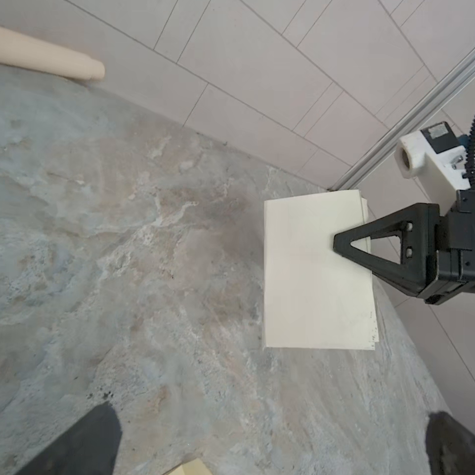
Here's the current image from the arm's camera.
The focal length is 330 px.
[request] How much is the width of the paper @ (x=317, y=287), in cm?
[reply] Roughly 9.4 cm.
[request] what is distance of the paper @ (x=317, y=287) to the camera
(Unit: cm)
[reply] 29.6 cm.
